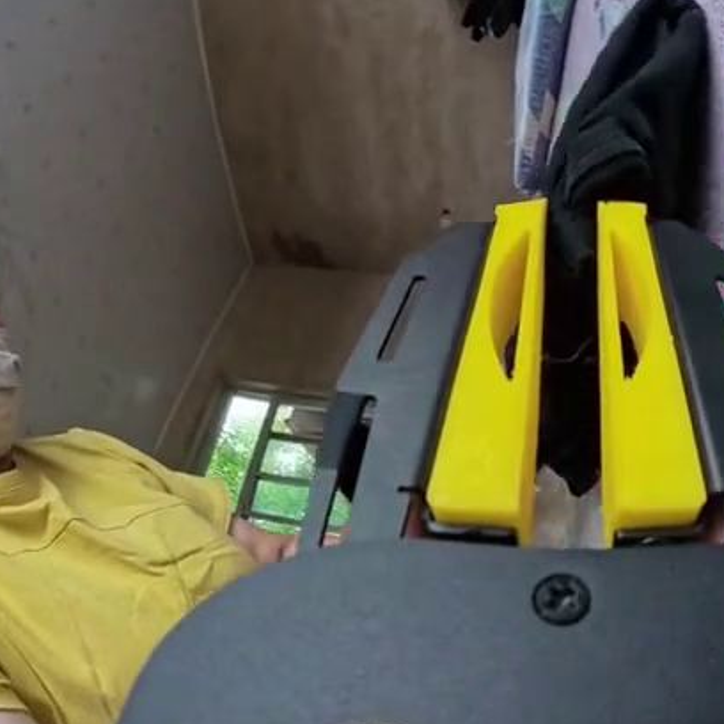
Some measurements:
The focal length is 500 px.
Prompt: How far is the spot at (673, 48) from where the picture was taken? I need it in metres. Digits only.
Response: 0.15

Prompt: How far is the spot at (332, 258) from me, looking through this camera? I need it in metres. Digits only.
Response: 3.85

Prompt: Tell me the distance from the viewpoint to the spot at (456, 112). I need it in metres. Digits only.
Response: 2.69

Prompt: What is the true 3D distance from the spot at (653, 23) to the spot at (439, 165)? I need it in metres. Digits only.
Response: 3.05

Prompt: Distance of the spot at (653, 23) from the lens? I need it in metres. Digits only.
Response: 0.17

Prompt: Along the viewing direction, how far away is the spot at (268, 435)? I need it in metres. Digits only.
Response: 3.36

Prompt: How far into the scene is the spot at (439, 165), counting from the camera? I need it in metres. Digits only.
Response: 3.02

